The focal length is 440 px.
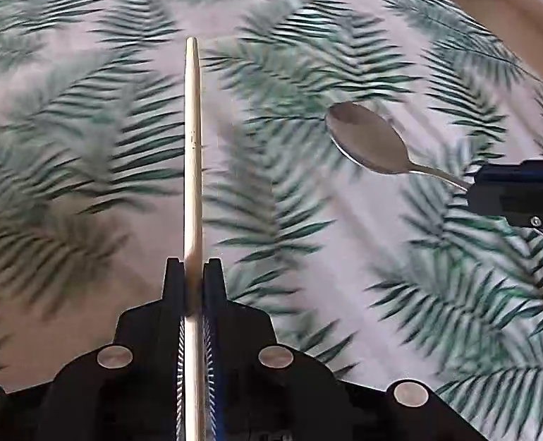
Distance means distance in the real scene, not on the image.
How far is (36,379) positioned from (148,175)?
14.1cm

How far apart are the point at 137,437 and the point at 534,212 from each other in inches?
6.70

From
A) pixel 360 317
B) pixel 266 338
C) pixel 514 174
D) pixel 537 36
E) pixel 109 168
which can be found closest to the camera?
pixel 266 338

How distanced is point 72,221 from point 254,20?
23.5 cm

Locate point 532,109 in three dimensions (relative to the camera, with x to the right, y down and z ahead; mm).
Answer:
(249, -92, 343)

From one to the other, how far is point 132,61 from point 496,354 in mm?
332

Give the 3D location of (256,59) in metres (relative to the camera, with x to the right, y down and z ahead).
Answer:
(-0.010, -0.125, 0.324)

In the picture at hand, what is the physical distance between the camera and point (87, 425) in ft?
0.200

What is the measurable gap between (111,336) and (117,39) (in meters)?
0.245

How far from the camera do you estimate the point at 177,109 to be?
0.290m

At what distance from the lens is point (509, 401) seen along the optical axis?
216 mm

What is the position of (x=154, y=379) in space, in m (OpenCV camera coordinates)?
(-0.021, 0.031, 0.077)

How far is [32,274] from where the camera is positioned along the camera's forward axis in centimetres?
22.0

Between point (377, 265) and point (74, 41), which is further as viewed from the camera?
point (74, 41)

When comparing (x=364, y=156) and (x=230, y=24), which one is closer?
(x=364, y=156)

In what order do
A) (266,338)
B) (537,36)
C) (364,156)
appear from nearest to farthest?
(266,338) < (364,156) < (537,36)

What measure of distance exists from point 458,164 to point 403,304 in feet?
0.394

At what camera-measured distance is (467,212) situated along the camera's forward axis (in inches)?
10.88

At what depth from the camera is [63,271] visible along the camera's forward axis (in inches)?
8.81

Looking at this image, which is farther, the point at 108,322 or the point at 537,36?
the point at 537,36

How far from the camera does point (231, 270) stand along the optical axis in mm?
239

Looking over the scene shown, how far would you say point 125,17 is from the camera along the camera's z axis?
33.8cm

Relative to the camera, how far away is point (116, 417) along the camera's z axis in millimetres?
69
